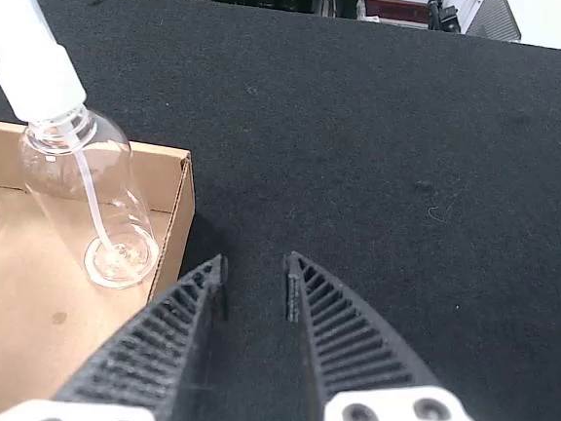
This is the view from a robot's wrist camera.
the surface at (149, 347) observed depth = 9.5 cm
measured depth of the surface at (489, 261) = 28.7 cm
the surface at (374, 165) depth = 33.0 cm
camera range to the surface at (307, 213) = 29.9 cm
